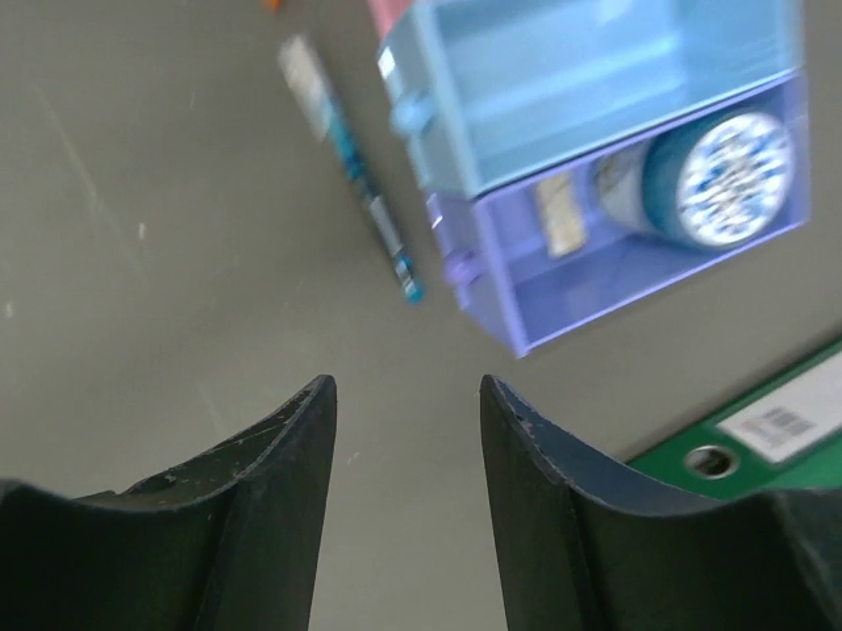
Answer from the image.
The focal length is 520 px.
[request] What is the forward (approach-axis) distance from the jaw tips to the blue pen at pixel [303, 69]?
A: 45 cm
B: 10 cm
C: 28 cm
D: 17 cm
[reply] D: 17 cm
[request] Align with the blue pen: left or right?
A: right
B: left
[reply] B: left
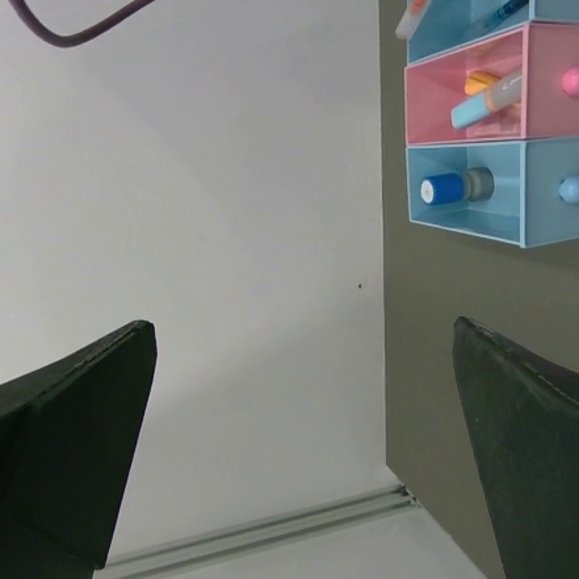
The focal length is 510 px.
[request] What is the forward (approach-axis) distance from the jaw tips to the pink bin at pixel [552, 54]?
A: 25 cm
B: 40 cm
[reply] A: 25 cm
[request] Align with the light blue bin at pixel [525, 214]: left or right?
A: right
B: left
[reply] A: right
